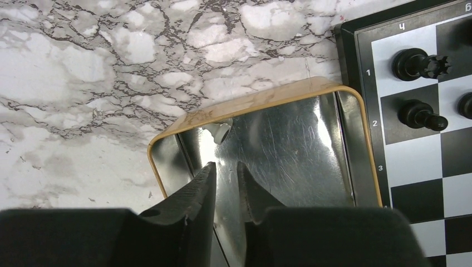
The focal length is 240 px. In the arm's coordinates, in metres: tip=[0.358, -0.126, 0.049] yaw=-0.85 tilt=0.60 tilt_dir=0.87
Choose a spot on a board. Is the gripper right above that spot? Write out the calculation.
Board: at (422, 156)
Going straight down, the gripper lands at: (232, 150)
Gap right in the image ≈ 0.124 m
Gap up in the image ≈ 0.006 m, after correcting for the viewing angle (in raw pixels, the point is below the landing spot)
Image right, in the arm's axes = (cos(yaw), sin(yaw)) = (cos(-0.85), sin(-0.85)) = (0.660, -0.751)
Image up, in the arm's axes = (-sin(yaw), cos(yaw)) = (0.751, 0.660)
Move = gap right × image right + gap up × image up = 0.124 × (0.660, -0.751) + 0.006 × (0.751, 0.660) = (0.086, -0.089) m
Goal = tip + move = (0.358, -0.126) + (0.086, -0.089) = (0.444, -0.215) m
Distance to move = √(0.086² + (-0.089)²) = 0.124 m
Lined up (within 0.02 m)? 0.124 ≥ 0.02, so no
